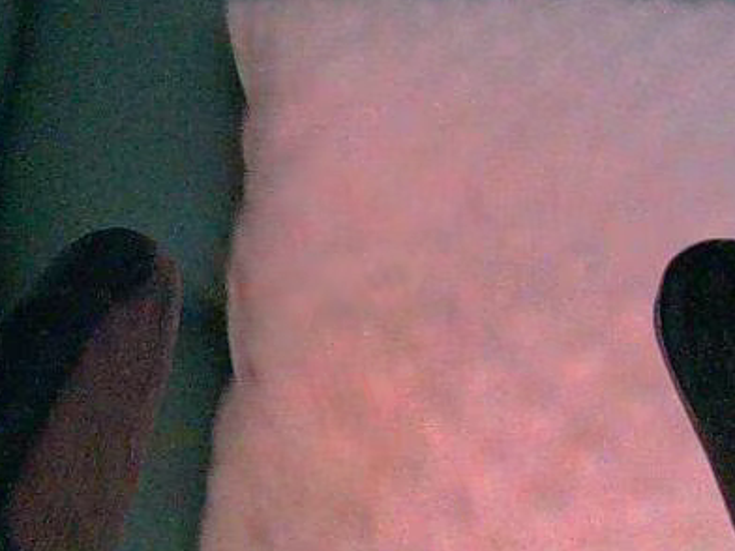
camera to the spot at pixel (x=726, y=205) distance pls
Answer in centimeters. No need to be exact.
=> 23
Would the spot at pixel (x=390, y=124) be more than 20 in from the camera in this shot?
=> no
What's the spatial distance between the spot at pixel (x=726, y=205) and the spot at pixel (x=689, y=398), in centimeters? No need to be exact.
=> 16
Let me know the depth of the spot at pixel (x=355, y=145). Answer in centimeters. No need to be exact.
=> 25
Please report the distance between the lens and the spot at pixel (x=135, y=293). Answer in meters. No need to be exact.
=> 0.09
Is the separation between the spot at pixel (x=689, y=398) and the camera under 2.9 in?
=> no
